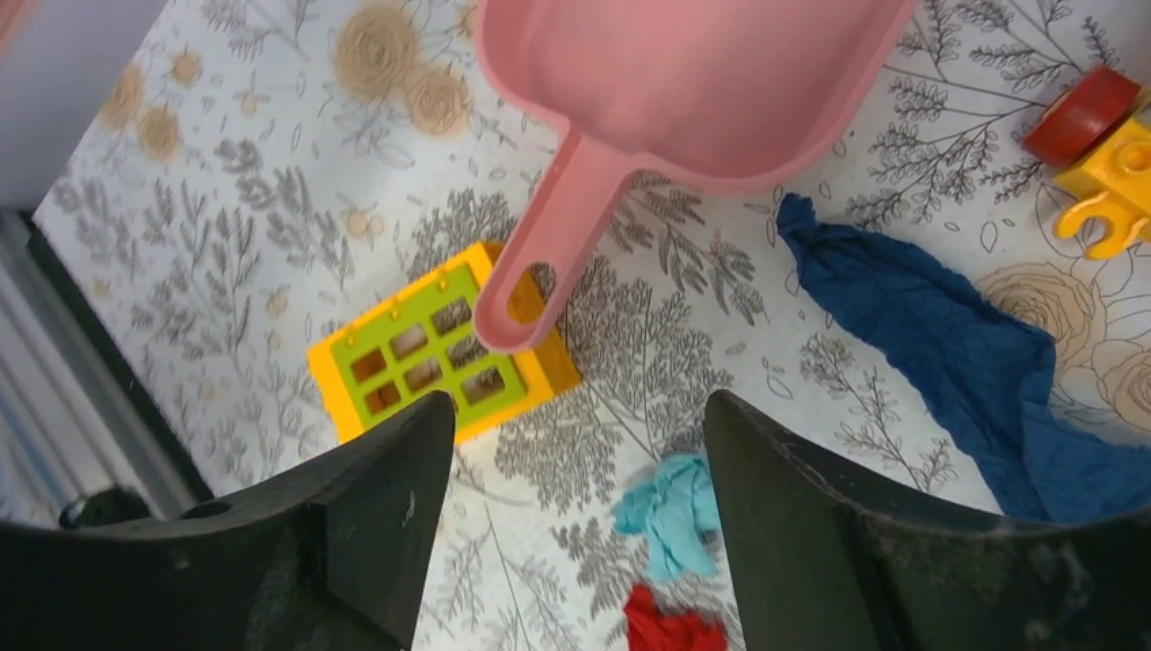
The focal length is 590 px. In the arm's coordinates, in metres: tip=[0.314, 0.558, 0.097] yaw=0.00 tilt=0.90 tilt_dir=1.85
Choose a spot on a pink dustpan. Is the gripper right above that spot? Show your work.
Pink dustpan: at (705, 91)
Where the gripper would land: (653, 373)
Gap right in the image: about 0.020 m
Gap up in the image: about 0.106 m
Image right, in the arm's axes = (cos(yaw), sin(yaw)) = (cos(0.00), sin(0.00)) = (1.000, 0.000)
Image up, in the arm's axes = (-sin(yaw), cos(yaw)) = (0.000, 1.000)
Move = gap right * image right + gap up * image up = 0.020 * (1.000, 0.000) + 0.106 * (0.000, 1.000) = (0.020, 0.106) m
Target = tip + move = (0.314, 0.558) + (0.020, 0.106) = (0.334, 0.664) m
Length of the move = sqrt(0.020^2 + 0.106^2) = 0.108 m
Lined up (within 0.02 m)? 0.108 >= 0.02, so no
